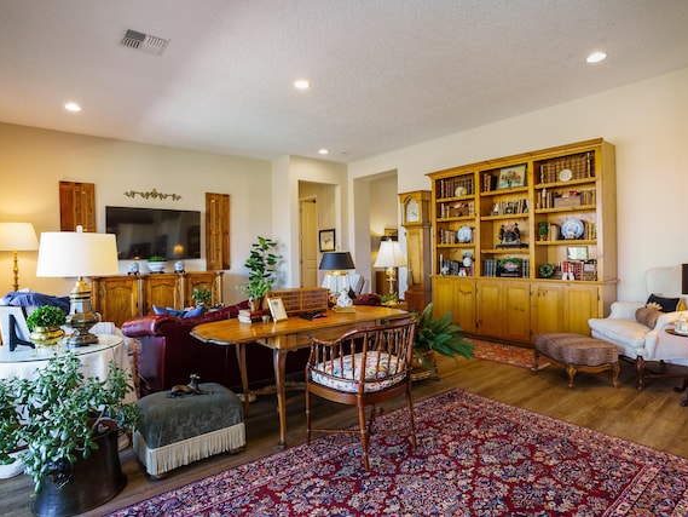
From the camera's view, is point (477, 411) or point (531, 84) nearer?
point (477, 411)

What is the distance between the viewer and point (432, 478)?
211cm

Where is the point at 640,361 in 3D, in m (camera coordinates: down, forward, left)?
(0.89, 3.43, -2.57)

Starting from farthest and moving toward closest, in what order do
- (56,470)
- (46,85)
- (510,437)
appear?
(46,85) → (510,437) → (56,470)

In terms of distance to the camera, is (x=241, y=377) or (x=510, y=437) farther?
(x=241, y=377)

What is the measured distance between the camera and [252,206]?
24.5 feet

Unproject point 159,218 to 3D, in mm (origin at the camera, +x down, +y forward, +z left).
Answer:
(-648, 6424, 2995)

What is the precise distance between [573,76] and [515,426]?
3.55 m

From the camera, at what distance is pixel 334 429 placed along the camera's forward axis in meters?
2.73

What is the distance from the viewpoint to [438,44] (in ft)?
11.1

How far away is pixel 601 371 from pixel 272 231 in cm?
574

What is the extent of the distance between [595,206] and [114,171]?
660 centimetres

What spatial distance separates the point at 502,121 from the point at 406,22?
3.01 metres

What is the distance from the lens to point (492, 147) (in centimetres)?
563

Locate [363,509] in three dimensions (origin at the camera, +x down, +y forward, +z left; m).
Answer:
(1.18, 1.87, -0.09)

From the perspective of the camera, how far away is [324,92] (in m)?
4.40

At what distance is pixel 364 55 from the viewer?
3.55m

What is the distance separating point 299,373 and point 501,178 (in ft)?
12.1

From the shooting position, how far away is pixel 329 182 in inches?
307

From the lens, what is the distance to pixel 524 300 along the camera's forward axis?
16.1 feet

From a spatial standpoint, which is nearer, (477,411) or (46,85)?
(477,411)

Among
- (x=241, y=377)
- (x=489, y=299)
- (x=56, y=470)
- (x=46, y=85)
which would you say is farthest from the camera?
(x=489, y=299)

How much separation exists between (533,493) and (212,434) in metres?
1.76
